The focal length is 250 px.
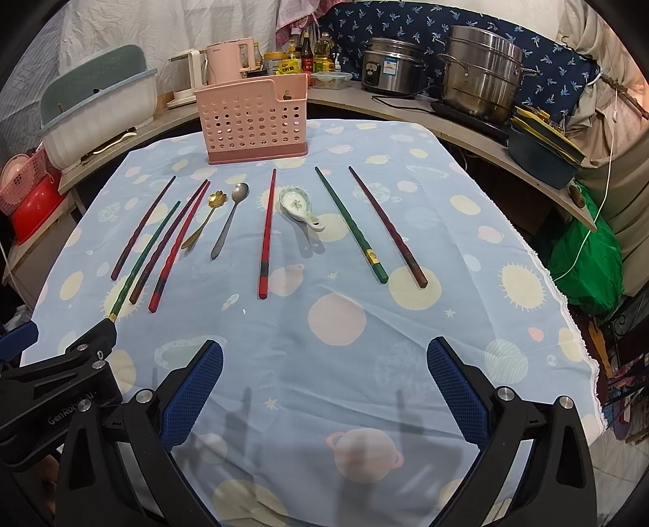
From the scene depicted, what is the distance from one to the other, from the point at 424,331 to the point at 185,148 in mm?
571

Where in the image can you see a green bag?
(588, 256)

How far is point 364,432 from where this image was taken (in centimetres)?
14.6

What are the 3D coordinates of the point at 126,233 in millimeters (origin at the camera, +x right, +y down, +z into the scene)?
(-297, -58, 284)

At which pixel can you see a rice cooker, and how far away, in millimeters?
(390, 69), 710 millimeters

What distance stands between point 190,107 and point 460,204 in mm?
816

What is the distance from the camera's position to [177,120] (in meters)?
0.503

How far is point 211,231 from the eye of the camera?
0.285 m

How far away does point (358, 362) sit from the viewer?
0.597ft

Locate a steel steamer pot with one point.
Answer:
[483, 77]

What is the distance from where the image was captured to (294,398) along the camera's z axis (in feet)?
0.537

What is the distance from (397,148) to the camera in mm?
419

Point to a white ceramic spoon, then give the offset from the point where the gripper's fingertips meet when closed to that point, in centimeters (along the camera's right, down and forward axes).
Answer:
(300,207), offset (-3.4, -11.9, 18.0)

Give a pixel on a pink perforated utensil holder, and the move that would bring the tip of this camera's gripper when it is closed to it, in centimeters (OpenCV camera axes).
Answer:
[256,118], offset (-11.5, -28.8, 21.3)

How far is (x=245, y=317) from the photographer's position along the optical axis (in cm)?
20.9

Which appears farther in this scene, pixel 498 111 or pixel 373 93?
pixel 373 93

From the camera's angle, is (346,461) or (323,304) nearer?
(346,461)

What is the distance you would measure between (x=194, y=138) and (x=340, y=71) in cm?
101.2

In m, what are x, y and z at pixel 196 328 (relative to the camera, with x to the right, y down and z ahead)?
(-0.115, 0.050, 0.198)

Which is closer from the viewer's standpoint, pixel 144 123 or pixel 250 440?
pixel 250 440

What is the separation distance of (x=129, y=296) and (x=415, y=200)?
0.378m

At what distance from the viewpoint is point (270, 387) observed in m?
0.168
